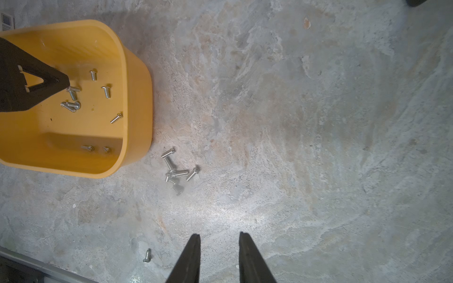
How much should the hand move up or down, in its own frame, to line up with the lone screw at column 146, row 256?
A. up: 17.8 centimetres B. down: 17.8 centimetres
B
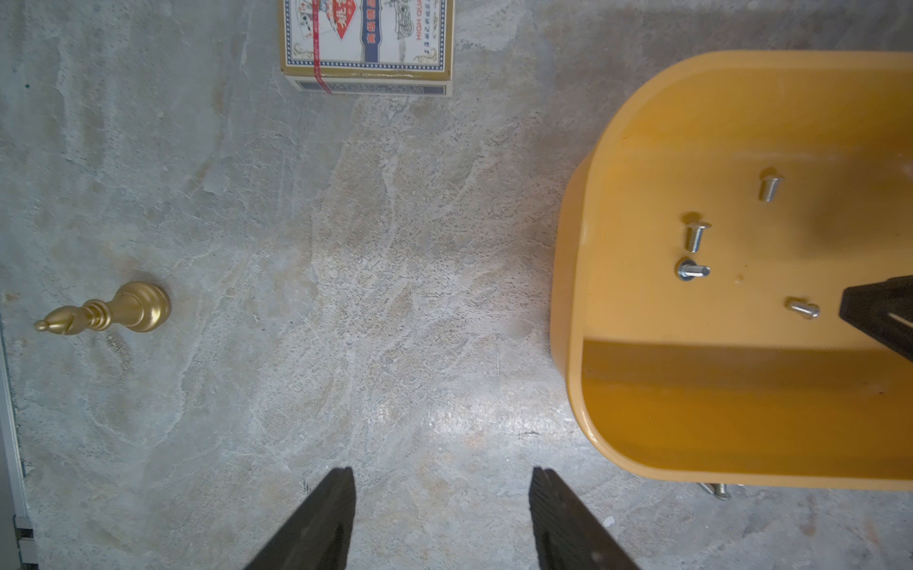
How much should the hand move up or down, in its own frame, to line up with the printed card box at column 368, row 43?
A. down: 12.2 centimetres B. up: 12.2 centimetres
B
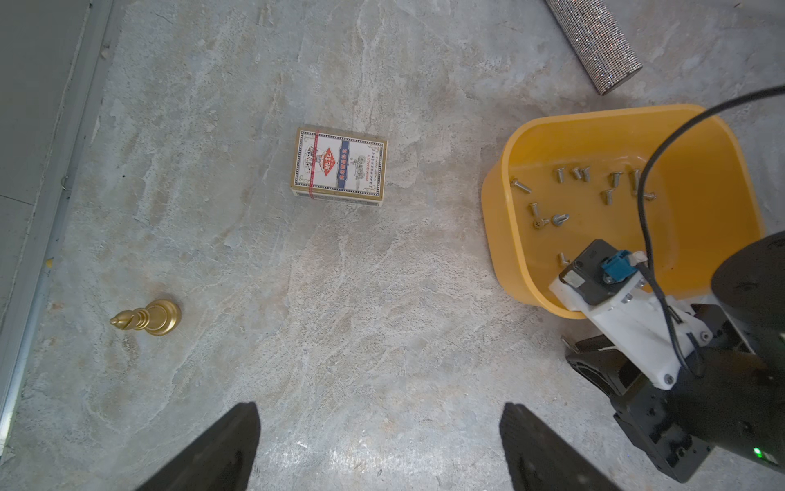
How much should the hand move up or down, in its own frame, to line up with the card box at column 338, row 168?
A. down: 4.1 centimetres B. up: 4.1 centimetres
B
